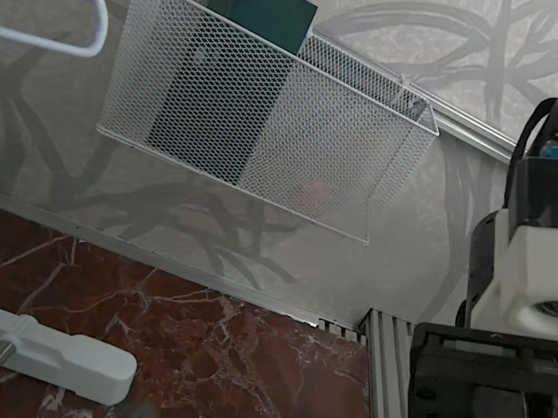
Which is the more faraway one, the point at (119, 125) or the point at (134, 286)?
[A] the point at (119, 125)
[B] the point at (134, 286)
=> [B]
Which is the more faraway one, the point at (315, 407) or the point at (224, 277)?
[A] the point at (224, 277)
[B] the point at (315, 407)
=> [A]
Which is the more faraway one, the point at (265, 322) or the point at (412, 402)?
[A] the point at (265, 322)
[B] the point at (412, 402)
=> [A]
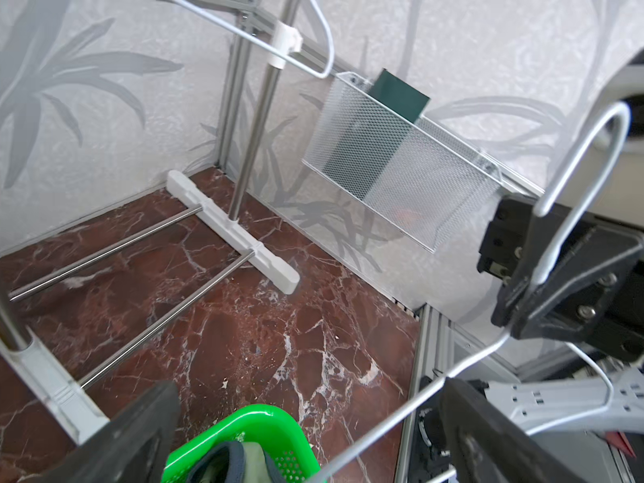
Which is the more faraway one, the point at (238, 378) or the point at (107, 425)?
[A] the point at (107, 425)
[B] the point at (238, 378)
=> [B]
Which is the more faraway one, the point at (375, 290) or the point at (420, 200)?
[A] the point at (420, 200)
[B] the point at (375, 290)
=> [B]
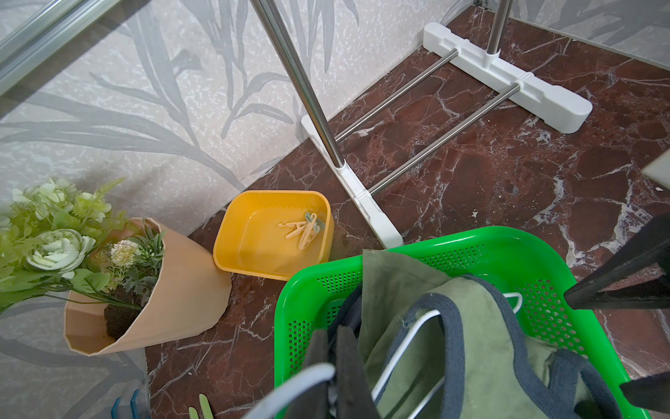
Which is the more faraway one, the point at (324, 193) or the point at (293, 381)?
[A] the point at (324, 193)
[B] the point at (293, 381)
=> [A]
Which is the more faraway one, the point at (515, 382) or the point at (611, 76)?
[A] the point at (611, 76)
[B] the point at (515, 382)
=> [A]
